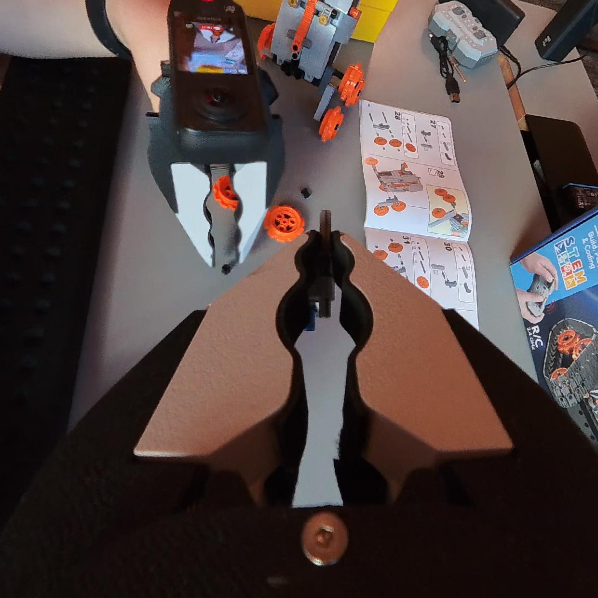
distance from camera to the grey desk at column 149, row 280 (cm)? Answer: Roughly 34.8 centimeters.
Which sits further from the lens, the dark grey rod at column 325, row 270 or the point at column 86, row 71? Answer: The point at column 86, row 71.
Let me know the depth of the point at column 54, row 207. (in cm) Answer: Roughly 33.2 centimeters.
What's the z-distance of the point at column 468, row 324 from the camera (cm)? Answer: Roughly 8.9 centimeters.
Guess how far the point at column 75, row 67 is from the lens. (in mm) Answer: Roughly 377 millimeters.
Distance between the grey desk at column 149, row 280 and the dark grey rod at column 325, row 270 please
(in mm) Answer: Roughly 254 millimeters.
